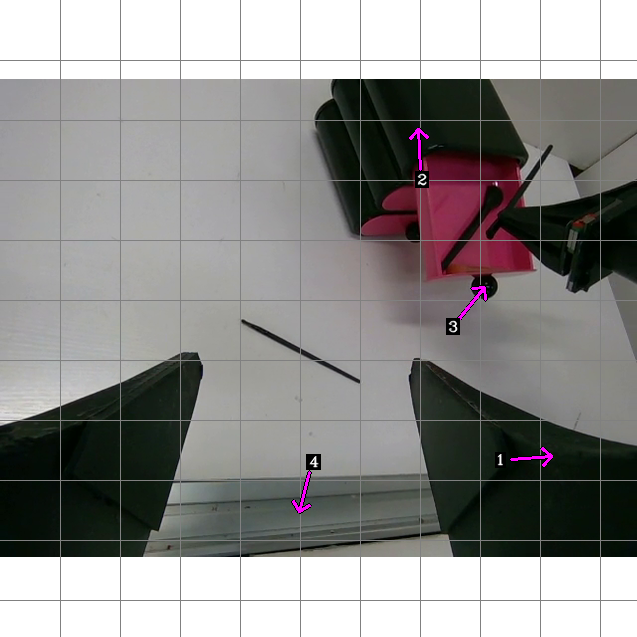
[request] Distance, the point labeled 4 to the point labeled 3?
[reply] About 32.8 centimetres.
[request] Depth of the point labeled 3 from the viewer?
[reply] About 46.5 centimetres.
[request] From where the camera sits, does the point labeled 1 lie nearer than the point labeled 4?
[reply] Yes.
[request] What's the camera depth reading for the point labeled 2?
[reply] About 42.5 centimetres.
